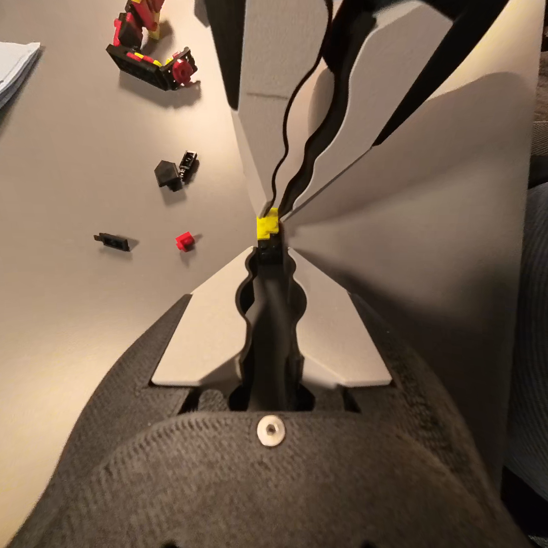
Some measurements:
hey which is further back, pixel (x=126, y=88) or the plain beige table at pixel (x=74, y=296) pixel (x=126, y=88)
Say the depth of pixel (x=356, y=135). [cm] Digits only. 9.7
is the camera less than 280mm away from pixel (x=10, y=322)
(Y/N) Y
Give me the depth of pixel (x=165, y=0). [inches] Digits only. 8.8
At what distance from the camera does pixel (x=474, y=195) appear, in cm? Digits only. 16.9
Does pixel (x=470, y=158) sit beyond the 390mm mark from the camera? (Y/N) N
